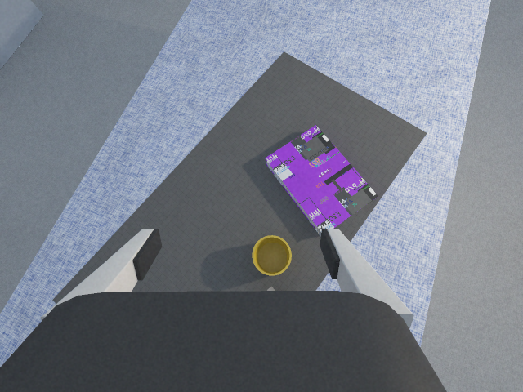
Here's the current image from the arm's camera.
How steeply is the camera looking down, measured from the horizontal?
73 degrees
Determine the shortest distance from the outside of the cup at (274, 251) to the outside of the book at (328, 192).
0.060 meters
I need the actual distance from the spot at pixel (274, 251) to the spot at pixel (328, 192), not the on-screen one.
0.142 meters
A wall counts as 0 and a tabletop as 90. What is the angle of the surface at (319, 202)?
90 degrees
